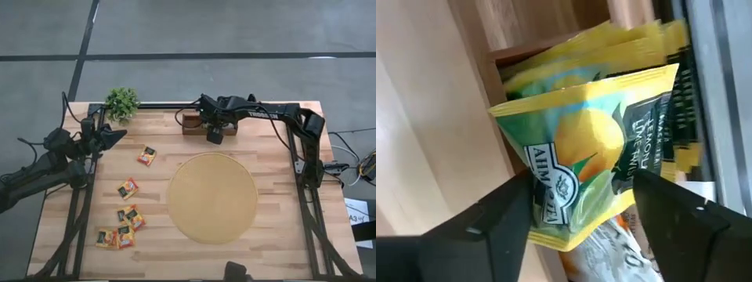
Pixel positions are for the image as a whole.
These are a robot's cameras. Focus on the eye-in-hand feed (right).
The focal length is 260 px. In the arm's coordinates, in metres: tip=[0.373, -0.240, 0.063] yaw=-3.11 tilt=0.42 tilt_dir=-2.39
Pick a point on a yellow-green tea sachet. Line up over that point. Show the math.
Yellow-green tea sachet: pixel (589, 149)
Going straight down, the gripper lands at: (590, 183)
Offset right in the picture ~ -0.007 m
Offset up in the picture ~ 0.016 m
Picture right, in the arm's axes = (cos(yaw), sin(yaw)) = (cos(-3.11), sin(-3.11)) = (-1.000, -0.032)
Picture up, in the arm's axes = (-sin(yaw), cos(yaw)) = (0.032, -1.000)
Move = offset right * picture right + offset up * picture up = -0.007 * (-1.000, -0.032) + 0.016 * (0.032, -1.000) = (0.008, -0.016) m
Target = tip + move = (0.373, -0.240) + (0.008, -0.016) = (0.381, -0.256) m
Length of the move = sqrt(0.008**2 + (-0.016)**2) = 0.018 m
Lined up before moving (within 0.02 m)? 0.018 < 0.02, so yes
